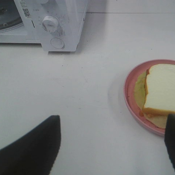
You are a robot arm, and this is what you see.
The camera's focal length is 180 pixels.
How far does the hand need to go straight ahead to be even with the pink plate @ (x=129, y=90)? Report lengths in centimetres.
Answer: Approx. 29.0 cm.
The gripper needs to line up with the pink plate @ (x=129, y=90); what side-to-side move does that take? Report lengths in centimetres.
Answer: Right by 4.6 cm.
